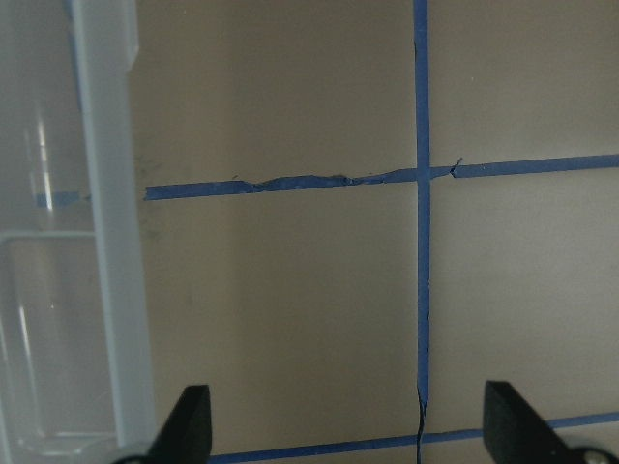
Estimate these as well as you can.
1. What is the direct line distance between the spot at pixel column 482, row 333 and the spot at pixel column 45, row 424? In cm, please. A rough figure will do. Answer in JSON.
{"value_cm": 37}
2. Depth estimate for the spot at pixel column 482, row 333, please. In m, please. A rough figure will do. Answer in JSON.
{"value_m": 0.38}
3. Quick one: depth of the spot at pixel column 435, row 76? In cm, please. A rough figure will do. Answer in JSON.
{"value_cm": 33}
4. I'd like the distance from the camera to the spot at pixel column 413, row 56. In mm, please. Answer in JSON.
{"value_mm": 324}
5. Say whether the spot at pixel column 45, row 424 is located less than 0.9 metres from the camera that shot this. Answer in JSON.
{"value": true}
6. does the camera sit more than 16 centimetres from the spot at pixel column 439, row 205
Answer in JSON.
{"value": true}
